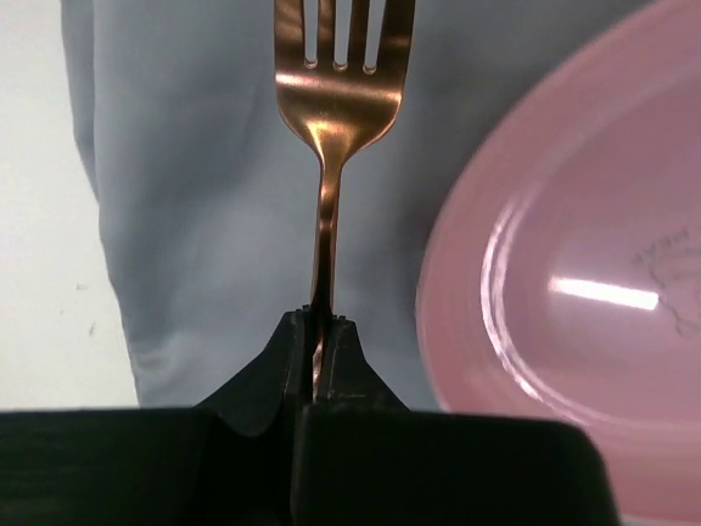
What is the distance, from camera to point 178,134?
16.6 centimetres

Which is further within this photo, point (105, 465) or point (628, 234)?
point (628, 234)

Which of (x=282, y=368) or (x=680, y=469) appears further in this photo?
(x=680, y=469)

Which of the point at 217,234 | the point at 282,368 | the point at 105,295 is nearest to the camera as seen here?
the point at 282,368

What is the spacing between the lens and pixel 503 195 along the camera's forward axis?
15.6cm

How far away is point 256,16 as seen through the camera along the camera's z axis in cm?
14.2

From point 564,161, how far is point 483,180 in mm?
24

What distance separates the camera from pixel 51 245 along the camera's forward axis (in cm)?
20.3

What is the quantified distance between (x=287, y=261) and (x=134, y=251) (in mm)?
67

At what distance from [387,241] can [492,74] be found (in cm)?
6.4

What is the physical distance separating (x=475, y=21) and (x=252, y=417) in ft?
0.392

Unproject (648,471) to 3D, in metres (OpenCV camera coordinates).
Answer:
(0.125, 0.087, 0.200)

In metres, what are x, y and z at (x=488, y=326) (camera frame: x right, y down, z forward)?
(0.053, 0.024, 0.183)

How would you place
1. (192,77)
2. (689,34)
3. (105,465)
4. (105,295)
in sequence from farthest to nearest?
1. (105,295)
2. (192,77)
3. (689,34)
4. (105,465)

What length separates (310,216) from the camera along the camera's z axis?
0.173 m

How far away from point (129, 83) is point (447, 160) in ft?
0.359

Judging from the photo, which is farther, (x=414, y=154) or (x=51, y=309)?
(x=51, y=309)

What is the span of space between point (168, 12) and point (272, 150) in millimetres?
51

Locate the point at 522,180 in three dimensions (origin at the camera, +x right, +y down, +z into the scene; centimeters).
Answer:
(5.4, -2.6, 15.3)

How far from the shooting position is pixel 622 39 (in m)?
0.130

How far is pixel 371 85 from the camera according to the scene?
0.115 metres

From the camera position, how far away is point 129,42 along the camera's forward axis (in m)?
0.153

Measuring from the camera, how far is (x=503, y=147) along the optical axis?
0.149 m
